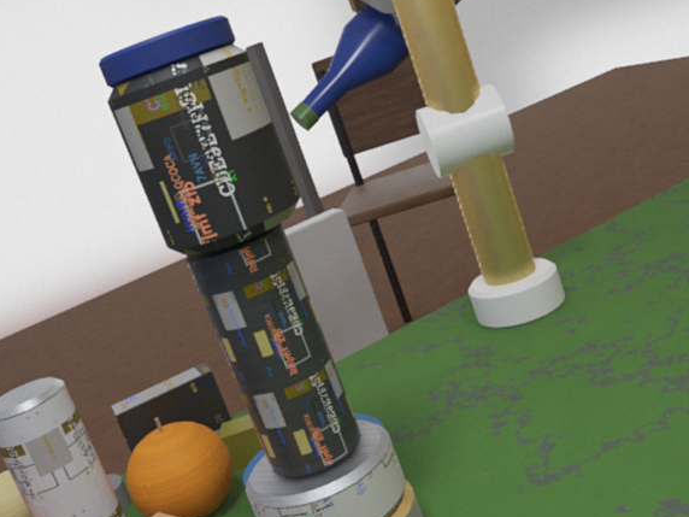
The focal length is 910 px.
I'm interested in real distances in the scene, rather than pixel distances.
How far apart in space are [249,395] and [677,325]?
35.1cm

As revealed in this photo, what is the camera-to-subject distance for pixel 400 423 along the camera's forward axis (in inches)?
26.44

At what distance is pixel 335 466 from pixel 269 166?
6.45 inches

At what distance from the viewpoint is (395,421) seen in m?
0.678

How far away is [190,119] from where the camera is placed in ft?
1.375

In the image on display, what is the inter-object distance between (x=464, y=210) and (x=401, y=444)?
223 millimetres

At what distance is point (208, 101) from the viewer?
1.378 ft

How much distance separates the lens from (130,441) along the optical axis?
2.338ft

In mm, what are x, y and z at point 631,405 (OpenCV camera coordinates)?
(183, 94, 580)

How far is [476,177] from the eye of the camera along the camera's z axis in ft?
2.456

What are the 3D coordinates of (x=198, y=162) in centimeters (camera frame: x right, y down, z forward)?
(-6.8, -4.5, 42.4)

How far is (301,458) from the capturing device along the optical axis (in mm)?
475

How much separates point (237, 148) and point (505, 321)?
401 mm

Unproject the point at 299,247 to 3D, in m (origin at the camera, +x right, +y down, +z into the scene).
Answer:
(-0.107, -0.026, 2.144)

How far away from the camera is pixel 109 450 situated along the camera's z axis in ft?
8.843

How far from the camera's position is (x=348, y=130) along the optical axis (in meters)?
2.703

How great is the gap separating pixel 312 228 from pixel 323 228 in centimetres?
2.8

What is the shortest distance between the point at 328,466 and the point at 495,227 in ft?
1.117
